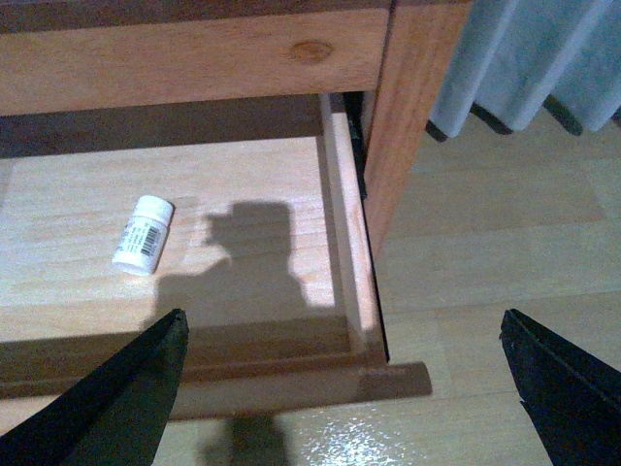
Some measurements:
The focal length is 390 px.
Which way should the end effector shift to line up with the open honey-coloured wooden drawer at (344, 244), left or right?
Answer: right
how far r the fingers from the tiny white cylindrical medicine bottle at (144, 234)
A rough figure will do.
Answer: 23 cm
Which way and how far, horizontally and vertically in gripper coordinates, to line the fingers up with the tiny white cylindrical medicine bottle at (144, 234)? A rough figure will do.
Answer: 13 cm left; 7 cm down
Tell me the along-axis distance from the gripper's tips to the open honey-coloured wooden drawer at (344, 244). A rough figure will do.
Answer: 14 cm
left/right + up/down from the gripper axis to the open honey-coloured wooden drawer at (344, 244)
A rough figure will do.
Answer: 1 cm right; 6 cm down
